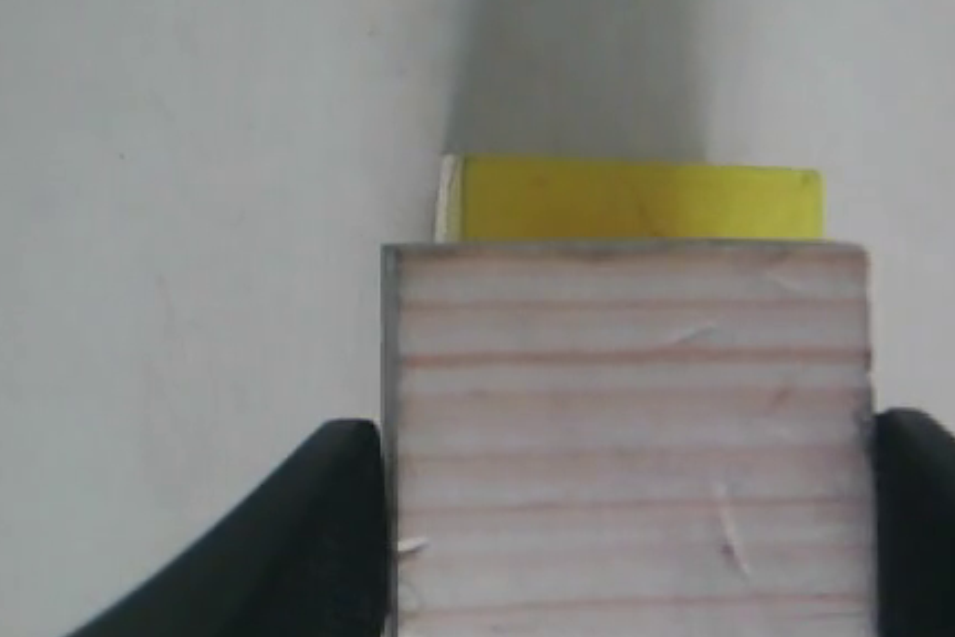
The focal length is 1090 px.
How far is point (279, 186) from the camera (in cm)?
30.4
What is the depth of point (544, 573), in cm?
10.6
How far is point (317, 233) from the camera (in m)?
0.304
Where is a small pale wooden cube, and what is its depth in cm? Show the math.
Pixel: (626, 423)
Edges: (397, 505), (872, 488)
Apparent size = √((872 - 397)² + (505 - 488)²) = 475 px
True size ≈ 4.8 cm
Depth = focal length × true size / apparent size = 1090 × 4.8 / 475 = 11.0 cm
